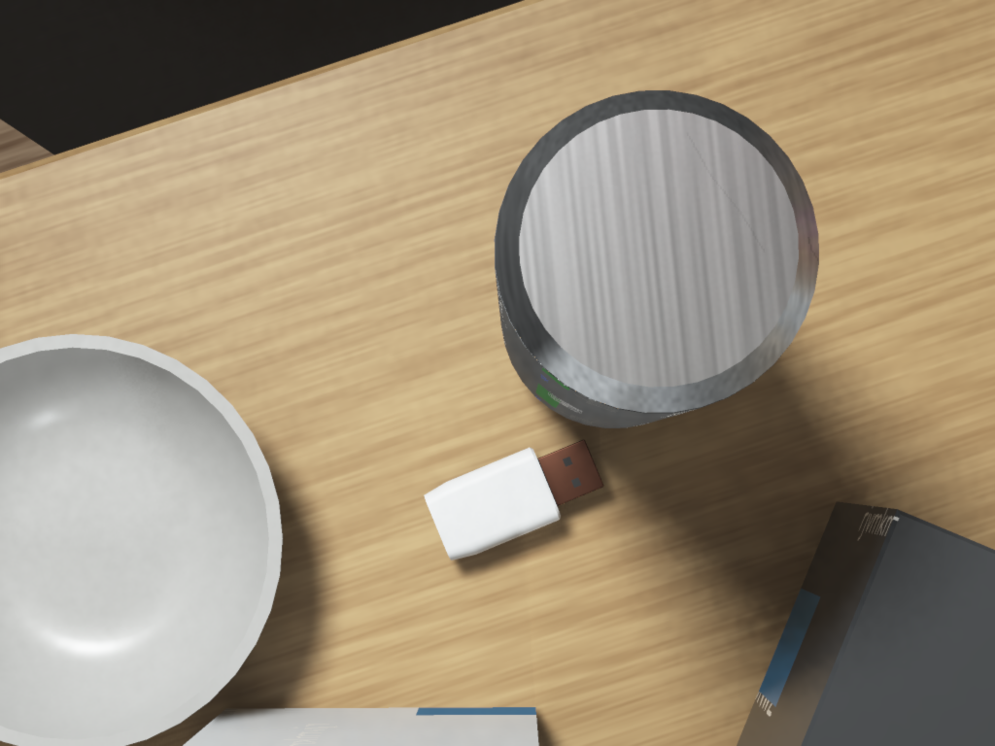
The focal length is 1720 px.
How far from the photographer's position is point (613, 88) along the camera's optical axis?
41.4cm

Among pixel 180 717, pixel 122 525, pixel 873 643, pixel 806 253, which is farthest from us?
pixel 122 525

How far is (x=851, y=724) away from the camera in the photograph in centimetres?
33.9

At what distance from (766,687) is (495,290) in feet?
0.368

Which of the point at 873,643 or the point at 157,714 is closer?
the point at 873,643

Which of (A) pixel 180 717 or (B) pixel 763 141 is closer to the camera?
(B) pixel 763 141

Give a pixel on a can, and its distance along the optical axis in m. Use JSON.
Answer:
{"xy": [652, 258], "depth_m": 0.277}

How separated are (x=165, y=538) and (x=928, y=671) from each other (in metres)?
0.177

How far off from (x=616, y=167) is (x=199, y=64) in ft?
2.988

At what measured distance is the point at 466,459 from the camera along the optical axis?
16.13 inches

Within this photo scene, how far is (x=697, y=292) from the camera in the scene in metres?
0.277

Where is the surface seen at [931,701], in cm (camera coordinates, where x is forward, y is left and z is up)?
(33.9, -8.5, -6.5)

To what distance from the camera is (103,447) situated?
407 millimetres

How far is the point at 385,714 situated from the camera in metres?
0.396

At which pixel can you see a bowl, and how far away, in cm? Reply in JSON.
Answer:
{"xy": [123, 542], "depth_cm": 40.6}

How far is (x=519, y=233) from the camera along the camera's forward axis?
0.911ft

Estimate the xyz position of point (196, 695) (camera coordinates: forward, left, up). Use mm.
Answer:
(382, 67, -72)

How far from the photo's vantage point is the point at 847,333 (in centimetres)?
41.0

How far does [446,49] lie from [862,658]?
0.575 feet
